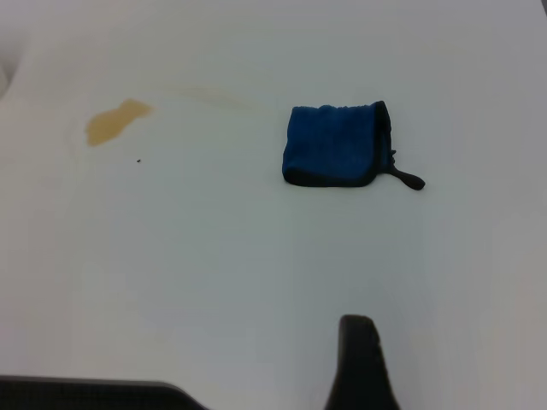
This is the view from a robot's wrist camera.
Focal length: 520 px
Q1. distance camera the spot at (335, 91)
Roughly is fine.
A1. 0.64 metres

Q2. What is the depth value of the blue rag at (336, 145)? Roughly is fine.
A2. 0.59 metres

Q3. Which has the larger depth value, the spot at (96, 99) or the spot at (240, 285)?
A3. the spot at (96, 99)

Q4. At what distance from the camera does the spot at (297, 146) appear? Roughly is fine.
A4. 0.58 metres

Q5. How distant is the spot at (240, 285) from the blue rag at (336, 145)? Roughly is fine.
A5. 0.20 metres

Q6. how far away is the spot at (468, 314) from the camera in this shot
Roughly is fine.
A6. 0.49 metres

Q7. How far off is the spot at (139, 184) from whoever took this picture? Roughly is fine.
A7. 0.58 metres

